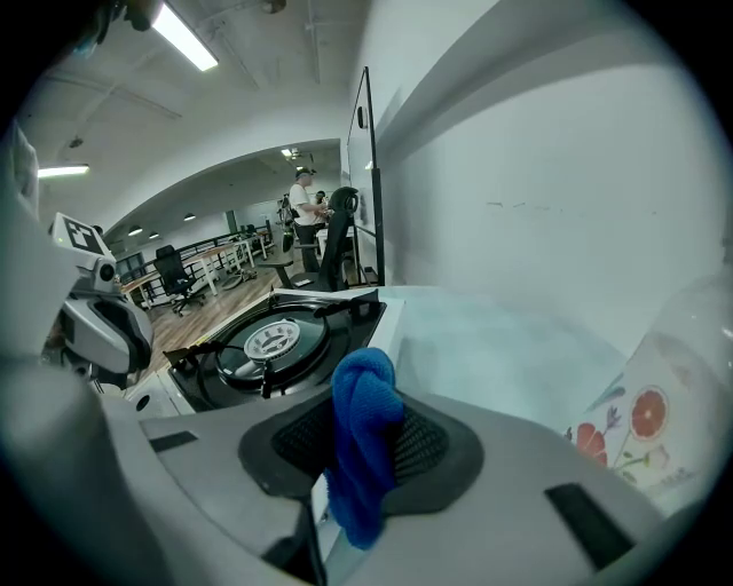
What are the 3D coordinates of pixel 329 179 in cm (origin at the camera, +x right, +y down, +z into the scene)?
(-98.2, -322.1, 402.4)

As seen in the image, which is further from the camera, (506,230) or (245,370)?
(506,230)

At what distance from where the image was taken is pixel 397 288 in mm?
471

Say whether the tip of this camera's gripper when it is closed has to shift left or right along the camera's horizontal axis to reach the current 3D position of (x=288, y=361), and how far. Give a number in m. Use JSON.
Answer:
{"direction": "left", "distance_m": 0.067}

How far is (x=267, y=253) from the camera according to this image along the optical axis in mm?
4838

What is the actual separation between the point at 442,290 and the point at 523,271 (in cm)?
25.9

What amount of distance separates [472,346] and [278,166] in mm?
5713

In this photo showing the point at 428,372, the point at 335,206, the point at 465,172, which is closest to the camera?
the point at 428,372

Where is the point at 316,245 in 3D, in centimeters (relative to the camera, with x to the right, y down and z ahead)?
(-46.3, -50.7, 154.8)

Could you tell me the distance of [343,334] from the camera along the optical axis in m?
0.181

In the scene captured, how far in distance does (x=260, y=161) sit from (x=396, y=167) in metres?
4.813

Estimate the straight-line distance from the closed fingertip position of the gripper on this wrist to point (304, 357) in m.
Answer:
0.063

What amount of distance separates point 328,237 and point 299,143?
237.2 centimetres

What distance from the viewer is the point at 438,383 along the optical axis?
0.678ft

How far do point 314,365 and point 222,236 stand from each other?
5.663 metres

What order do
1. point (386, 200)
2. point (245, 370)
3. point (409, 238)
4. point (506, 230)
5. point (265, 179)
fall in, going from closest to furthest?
1. point (245, 370)
2. point (506, 230)
3. point (409, 238)
4. point (386, 200)
5. point (265, 179)

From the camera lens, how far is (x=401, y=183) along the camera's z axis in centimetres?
114.4

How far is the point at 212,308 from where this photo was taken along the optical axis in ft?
7.162

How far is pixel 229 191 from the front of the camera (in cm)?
366.3

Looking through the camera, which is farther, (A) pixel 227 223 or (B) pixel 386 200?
(A) pixel 227 223

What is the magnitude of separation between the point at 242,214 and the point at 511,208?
19.664ft

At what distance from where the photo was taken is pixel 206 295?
2657 mm

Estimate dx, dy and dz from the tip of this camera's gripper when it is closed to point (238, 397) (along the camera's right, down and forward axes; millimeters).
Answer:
(-100, 30, 8)

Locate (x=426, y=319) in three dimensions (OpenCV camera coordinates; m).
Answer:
(0.122, 0.041, 0.335)

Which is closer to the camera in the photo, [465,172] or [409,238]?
[465,172]

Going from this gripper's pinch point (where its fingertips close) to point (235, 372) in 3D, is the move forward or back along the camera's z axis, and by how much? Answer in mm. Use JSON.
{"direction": "forward", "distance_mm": 26}

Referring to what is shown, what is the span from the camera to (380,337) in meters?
0.173
